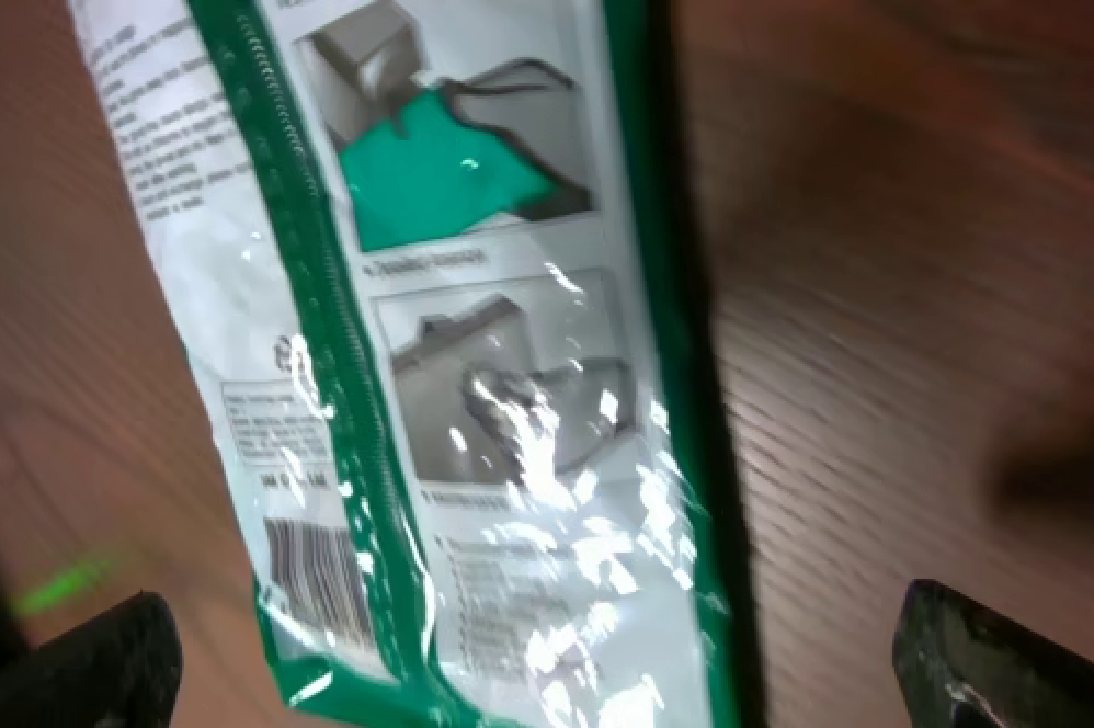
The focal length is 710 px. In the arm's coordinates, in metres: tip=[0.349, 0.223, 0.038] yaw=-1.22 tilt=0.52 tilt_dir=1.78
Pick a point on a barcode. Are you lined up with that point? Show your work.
Barcode: at (314, 551)
Going straight down, the gripper lands at: (634, 520)
Error right in the image ≈ -0.083 m
Error up in the image ≈ -0.034 m
Image right, in the arm's axes = (cos(yaw), sin(yaw)) = (cos(-1.22), sin(-1.22)) = (0.344, -0.939)
Image up, in the arm's axes = (-sin(yaw), cos(yaw)) = (0.939, 0.344)
Move = error right × image right + error up × image up = -0.083 × (0.344, -0.939) + (-0.034) × (0.939, 0.344) = (-0.060, 0.066) m
Goal = tip + move = (0.349, 0.223) + (-0.060, 0.066) = (0.289, 0.289) m
Length of the move = √((-0.060)² + 0.066²) = 0.089 m
Lined up (within 0.02 m)? 0.089 ≥ 0.02, so no
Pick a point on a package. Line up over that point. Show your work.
Package: at (391, 163)
Going straight down, the gripper lands at: (634, 520)
Error right in the image ≈ -0.049 m
Error up in the image ≈ 0.059 m
Image right, in the arm's axes = (cos(yaw), sin(yaw)) = (cos(-1.22), sin(-1.22)) = (0.344, -0.939)
Image up, in the arm's axes = (-sin(yaw), cos(yaw)) = (0.939, 0.344)
Move = error right × image right + error up × image up = -0.049 × (0.344, -0.939) + 0.059 × (0.939, 0.344) = (0.039, 0.066) m
Goal = tip + move = (0.349, 0.223) + (0.039, 0.066) = (0.388, 0.289) m
Length of the move = √(0.039² + 0.066²) = 0.077 m
Lined up already (within 0.02 m)? 0.077 ≥ 0.02, so no
